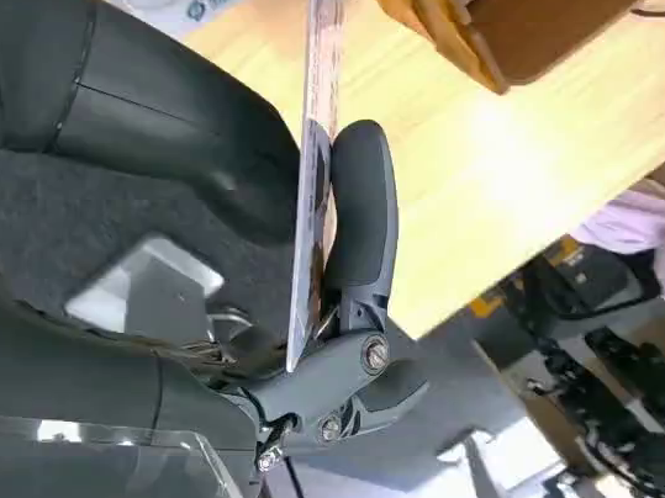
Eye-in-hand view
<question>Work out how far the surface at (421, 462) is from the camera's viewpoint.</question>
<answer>Around 3.338 metres</answer>
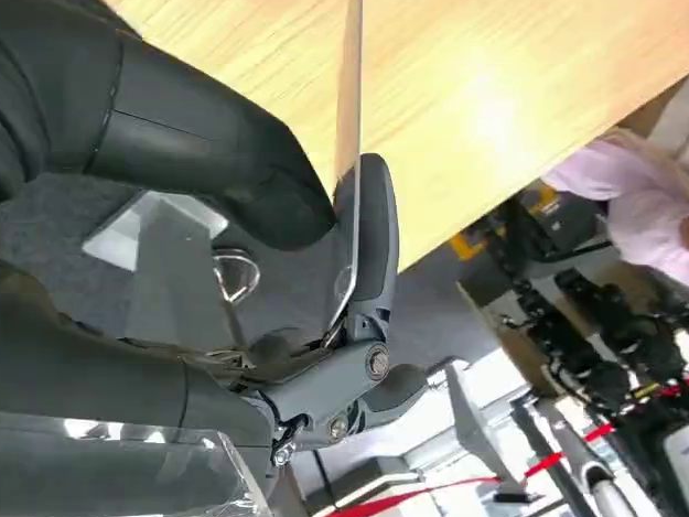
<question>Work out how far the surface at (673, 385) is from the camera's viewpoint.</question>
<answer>Around 1.531 metres</answer>
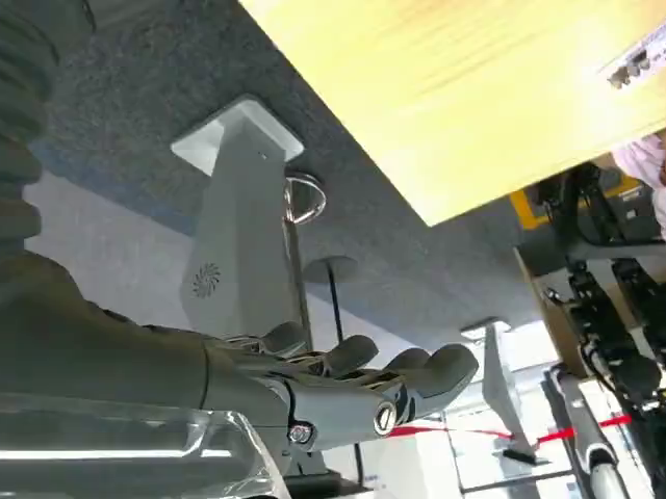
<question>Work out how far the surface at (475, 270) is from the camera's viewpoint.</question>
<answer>Around 2.498 metres</answer>
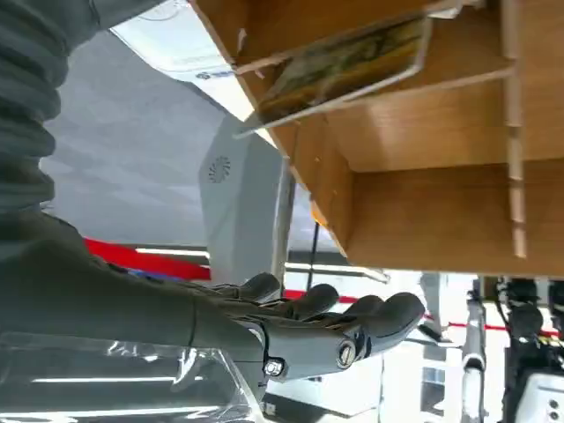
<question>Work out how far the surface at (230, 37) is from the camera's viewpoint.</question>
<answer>Around 0.148 metres</answer>
